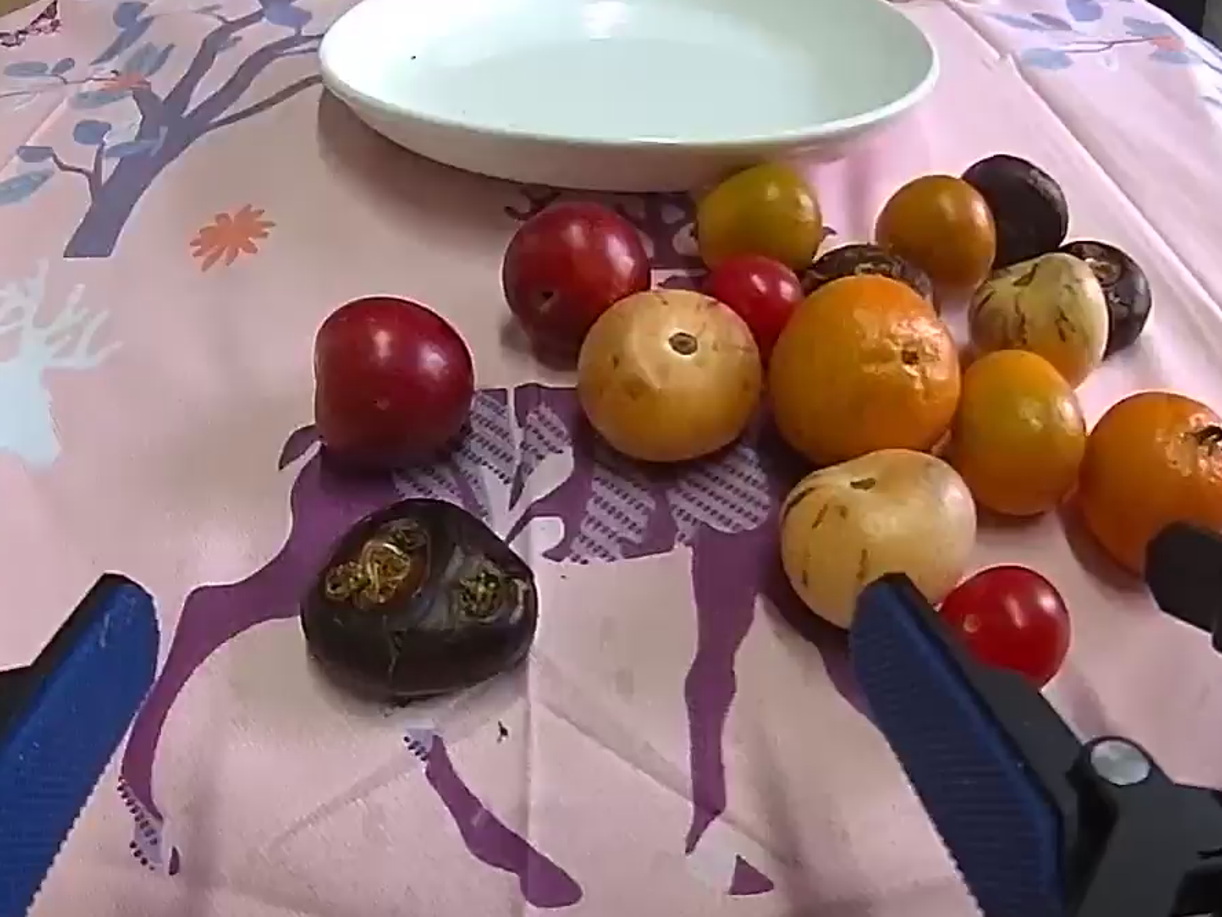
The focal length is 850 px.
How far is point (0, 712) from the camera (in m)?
0.071
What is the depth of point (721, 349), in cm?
19.5
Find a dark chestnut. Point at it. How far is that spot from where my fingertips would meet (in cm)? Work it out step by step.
Where the fingertips would meet: at (500, 570), depth ≈ 13.1 cm
Dark chestnut: at (417, 598), depth ≈ 15.7 cm
Forward = object depth - fingertip depth = 15.7 - 13.1 = 2.6 cm
Right of the fingertips ≈ -1.6 cm
Down from the fingertips ≈ 1.3 cm
Total distance = √(forward² + right² + down²) = √(2.6² + (-1.6)² + 1.3²) = 3.3 cm
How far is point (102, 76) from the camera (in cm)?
43.7
